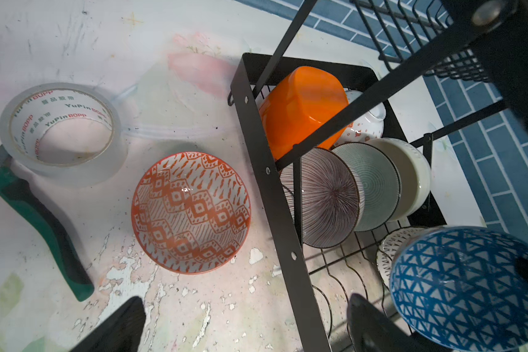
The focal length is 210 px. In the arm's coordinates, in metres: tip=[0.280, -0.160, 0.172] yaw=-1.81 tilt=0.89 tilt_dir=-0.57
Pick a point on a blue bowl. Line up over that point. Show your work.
Blue bowl: at (462, 296)
Where the gripper would land: (187, 283)
Offset right in the picture ~ 0.212 m
Offset up in the picture ~ -0.007 m
Picture right, in the arm's axes = (cos(yaw), sin(yaw)) = (cos(-1.81), sin(-1.81)) = (-0.237, -0.972)
Picture up, in the arm's axes = (-sin(yaw), cos(yaw)) = (0.972, -0.237)
Move = offset right * picture right + offset up * picture up = 0.212 * (-0.237, -0.972) + (-0.007) * (0.972, -0.237) = (-0.057, -0.204) m
Goal = tip + move = (0.280, -0.160) + (-0.057, -0.204) = (0.223, -0.364) m
Length of the move = sqrt((-0.057)**2 + (-0.204)**2) = 0.212 m
Lined up already (within 0.02 m)? 0.212 >= 0.02, so no
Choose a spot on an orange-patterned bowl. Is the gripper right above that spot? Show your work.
Orange-patterned bowl: at (190, 212)
Where the gripper would land: (187, 283)
Offset right in the picture ~ -0.004 m
Offset up in the picture ~ 0.075 m
Picture right, in the arm's axes = (cos(yaw), sin(yaw)) = (cos(-1.81), sin(-1.81)) = (-0.237, -0.972)
Picture up, in the arm's axes = (-sin(yaw), cos(yaw)) = (0.972, -0.237)
Move = offset right * picture right + offset up * picture up = -0.004 * (-0.237, -0.972) + 0.075 * (0.972, -0.237) = (0.074, -0.014) m
Goal = tip + move = (0.280, -0.160) + (0.074, -0.014) = (0.354, -0.174) m
Length of the move = sqrt(0.074**2 + (-0.014)**2) = 0.075 m
Lined up (within 0.02 m)? 0.075 >= 0.02, so no
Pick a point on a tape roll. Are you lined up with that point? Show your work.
Tape roll: at (51, 103)
Where the gripper would land: (187, 283)
Offset right in the picture ~ -0.157 m
Offset up in the picture ~ 0.167 m
Picture right, in the arm's axes = (cos(yaw), sin(yaw)) = (cos(-1.81), sin(-1.81)) = (-0.237, -0.972)
Picture up, in the arm's axes = (-sin(yaw), cos(yaw)) = (0.972, -0.237)
Move = offset right * picture right + offset up * picture up = -0.157 * (-0.237, -0.972) + 0.167 * (0.972, -0.237) = (0.200, 0.113) m
Goal = tip + move = (0.280, -0.160) + (0.200, 0.113) = (0.480, -0.047) m
Length of the move = sqrt(0.200**2 + 0.113**2) = 0.230 m
Lined up (within 0.02 m)? 0.230 >= 0.02, so no
